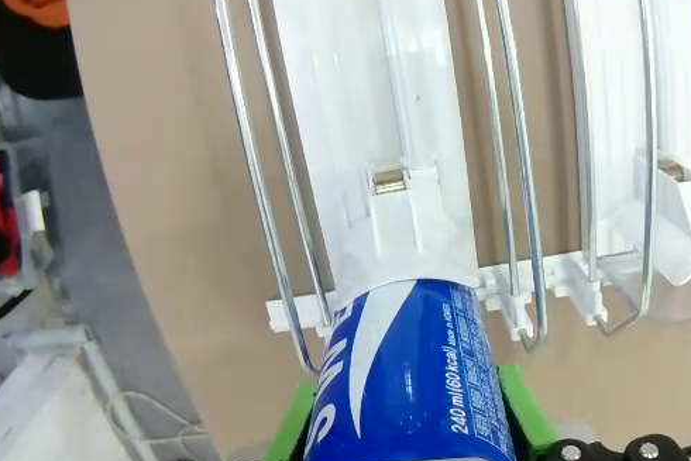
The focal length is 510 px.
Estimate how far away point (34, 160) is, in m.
1.09
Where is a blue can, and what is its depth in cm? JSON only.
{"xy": [411, 420], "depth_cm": 10.1}
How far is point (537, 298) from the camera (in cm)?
23.3
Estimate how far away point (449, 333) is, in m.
0.13
